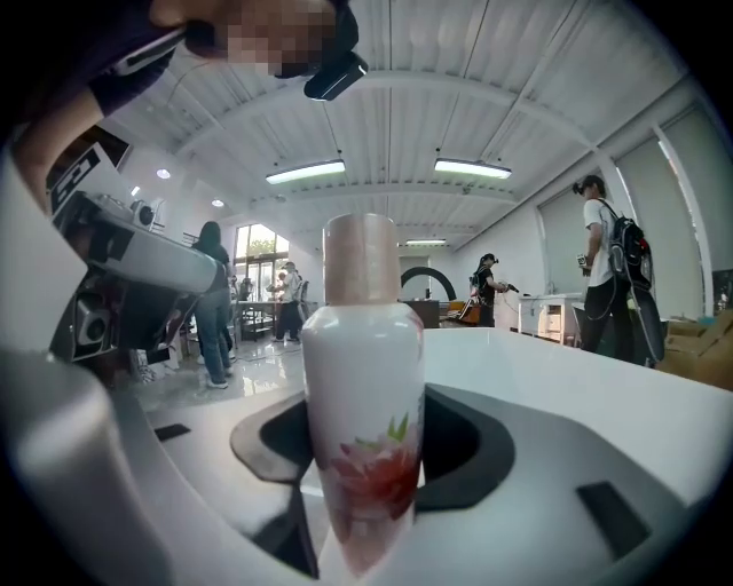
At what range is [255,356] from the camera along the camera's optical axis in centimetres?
234.4

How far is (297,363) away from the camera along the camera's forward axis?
7.226ft

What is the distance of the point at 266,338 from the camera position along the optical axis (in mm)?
3493

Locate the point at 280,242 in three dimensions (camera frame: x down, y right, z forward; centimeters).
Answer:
(-161.2, -262.2, 473.9)

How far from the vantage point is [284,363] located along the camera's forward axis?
2170 mm

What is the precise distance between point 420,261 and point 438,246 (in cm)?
81.1

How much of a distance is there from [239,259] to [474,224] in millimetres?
7314

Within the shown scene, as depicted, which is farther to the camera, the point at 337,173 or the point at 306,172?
the point at 337,173

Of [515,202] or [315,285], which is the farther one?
[315,285]

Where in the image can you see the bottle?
(364, 389)

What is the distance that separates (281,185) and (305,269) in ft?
9.062

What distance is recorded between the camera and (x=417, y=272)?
0.481 m

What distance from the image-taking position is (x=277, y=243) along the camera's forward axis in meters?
4.738

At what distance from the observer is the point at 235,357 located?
209.2 centimetres

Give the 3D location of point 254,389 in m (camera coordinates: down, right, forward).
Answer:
(0.942, -1.134, 1.438)

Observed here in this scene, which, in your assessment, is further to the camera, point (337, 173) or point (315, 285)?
point (315, 285)

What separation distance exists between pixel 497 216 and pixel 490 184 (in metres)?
1.243

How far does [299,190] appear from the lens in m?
3.017
